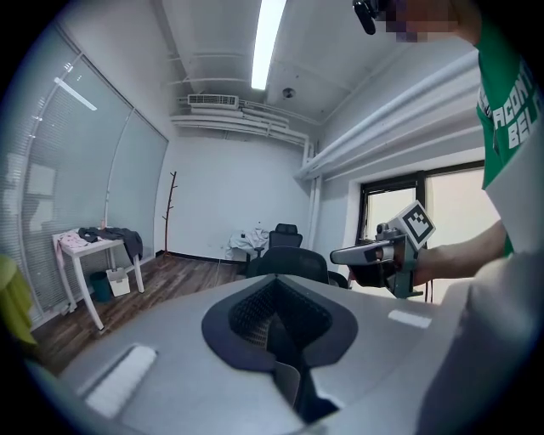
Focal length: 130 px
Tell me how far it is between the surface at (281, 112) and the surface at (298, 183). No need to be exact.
1.5 m
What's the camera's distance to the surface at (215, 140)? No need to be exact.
2.4 m
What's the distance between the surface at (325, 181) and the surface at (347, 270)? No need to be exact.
1.7 m
